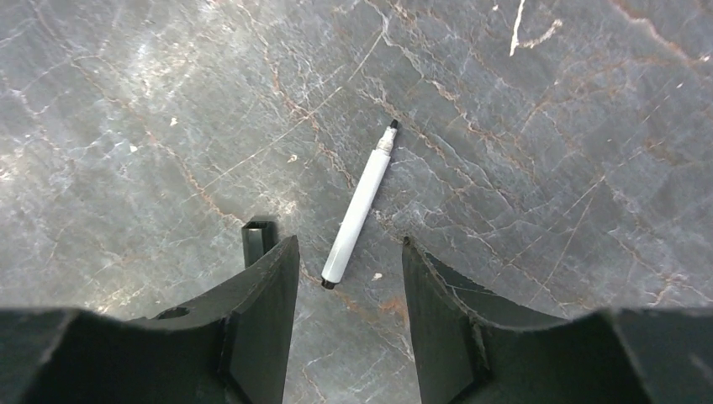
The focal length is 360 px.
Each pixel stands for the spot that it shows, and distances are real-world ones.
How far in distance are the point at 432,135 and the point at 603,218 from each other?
0.095m

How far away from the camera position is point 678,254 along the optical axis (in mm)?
183

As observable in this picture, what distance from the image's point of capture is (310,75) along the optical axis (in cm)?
16.4

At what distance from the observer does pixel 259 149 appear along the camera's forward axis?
0.562 ft

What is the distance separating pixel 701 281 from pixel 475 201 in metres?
0.127

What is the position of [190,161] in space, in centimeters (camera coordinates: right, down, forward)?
(-7.8, -2.0, 17.3)

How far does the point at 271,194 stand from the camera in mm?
176

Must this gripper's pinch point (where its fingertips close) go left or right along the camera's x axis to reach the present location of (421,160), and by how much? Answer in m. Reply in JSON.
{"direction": "right", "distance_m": 0.033}

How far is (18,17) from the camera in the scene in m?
0.159

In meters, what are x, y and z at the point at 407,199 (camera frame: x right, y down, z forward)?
(0.026, -0.002, 0.177)

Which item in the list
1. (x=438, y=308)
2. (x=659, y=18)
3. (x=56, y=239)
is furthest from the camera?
(x=56, y=239)

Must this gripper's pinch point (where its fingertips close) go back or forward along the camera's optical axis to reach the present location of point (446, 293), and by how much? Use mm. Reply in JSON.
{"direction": "back", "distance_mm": 62}

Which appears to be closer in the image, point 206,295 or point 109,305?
point 206,295

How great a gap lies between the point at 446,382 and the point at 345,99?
126mm

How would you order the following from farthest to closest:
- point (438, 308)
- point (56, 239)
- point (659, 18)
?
point (56, 239)
point (659, 18)
point (438, 308)

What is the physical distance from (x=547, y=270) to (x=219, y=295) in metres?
0.164

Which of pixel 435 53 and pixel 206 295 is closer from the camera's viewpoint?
pixel 206 295

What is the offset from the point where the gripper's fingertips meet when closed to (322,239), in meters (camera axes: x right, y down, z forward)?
(-0.014, 0.001, 0.032)

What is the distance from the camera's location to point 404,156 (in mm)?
172

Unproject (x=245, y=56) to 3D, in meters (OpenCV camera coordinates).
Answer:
(-0.049, -0.065, 0.162)

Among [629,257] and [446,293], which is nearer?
[446,293]

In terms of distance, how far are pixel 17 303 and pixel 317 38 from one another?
0.676 ft

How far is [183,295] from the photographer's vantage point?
188 mm

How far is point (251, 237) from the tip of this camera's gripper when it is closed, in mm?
50

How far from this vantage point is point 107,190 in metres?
0.176

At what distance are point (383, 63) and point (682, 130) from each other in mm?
143

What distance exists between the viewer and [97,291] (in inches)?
7.40
